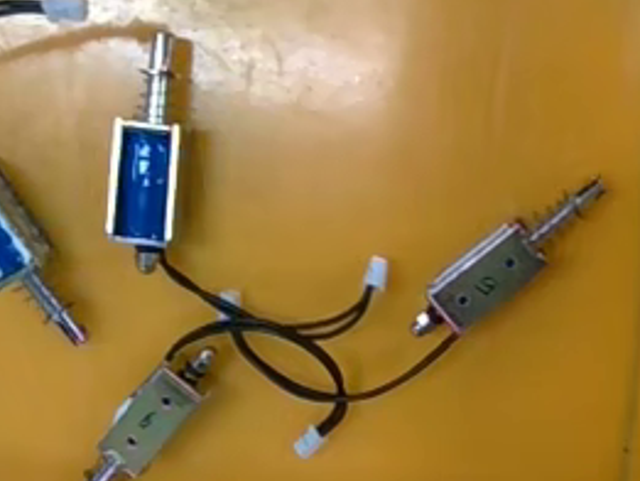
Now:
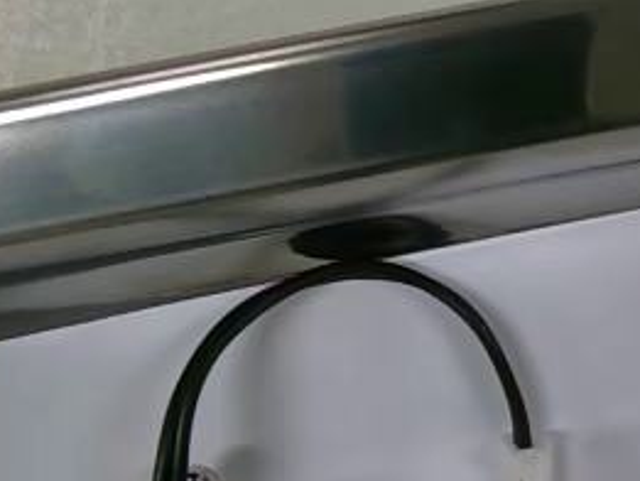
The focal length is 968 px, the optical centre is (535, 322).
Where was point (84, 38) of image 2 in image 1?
out of view
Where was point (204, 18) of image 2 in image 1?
out of view
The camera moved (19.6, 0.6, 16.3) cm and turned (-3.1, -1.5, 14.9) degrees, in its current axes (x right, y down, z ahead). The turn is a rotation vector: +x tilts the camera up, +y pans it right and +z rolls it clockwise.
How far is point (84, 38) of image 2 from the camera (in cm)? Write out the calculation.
Match in image 1: out of view, so can't triangulate
Depth by eye ≈ 10.7 cm
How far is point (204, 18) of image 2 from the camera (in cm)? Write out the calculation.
Match in image 1: out of view, so can't triangulate
Depth by eye ≈ 10.7 cm
